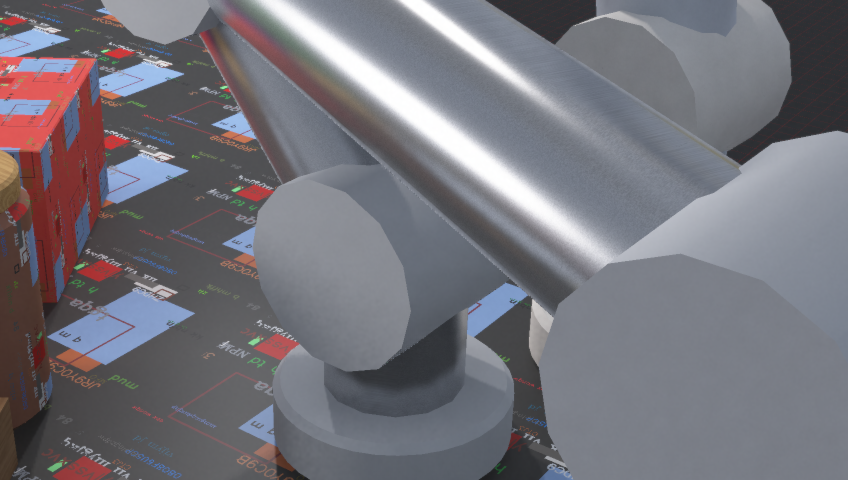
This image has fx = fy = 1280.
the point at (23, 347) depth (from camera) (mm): 657
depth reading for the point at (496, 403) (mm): 650
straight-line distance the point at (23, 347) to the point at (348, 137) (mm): 208
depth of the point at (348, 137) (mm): 595
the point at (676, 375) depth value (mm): 328
